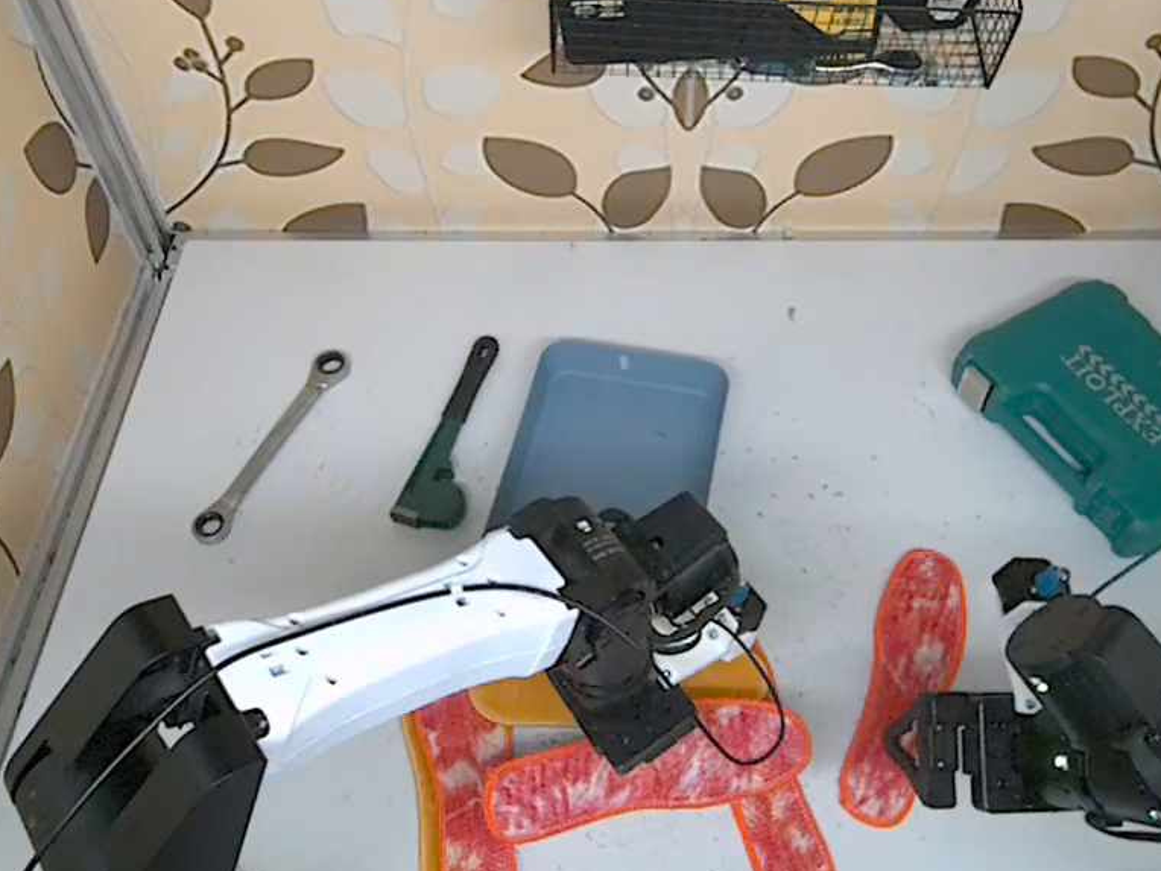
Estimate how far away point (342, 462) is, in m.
1.048
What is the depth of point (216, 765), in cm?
42.8
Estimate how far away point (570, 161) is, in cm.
118.7
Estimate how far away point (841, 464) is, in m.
1.052
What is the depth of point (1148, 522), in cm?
95.3
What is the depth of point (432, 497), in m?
1.011
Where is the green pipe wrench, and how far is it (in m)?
(433, 497), 1.011 m
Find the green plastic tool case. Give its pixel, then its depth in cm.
(1155, 449), 99.9 cm
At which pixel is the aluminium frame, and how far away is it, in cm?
(132, 210), 120.6 cm
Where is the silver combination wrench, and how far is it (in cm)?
(213, 526), 100.2 cm
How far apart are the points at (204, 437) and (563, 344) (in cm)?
35.5
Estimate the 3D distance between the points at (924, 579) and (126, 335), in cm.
86.4
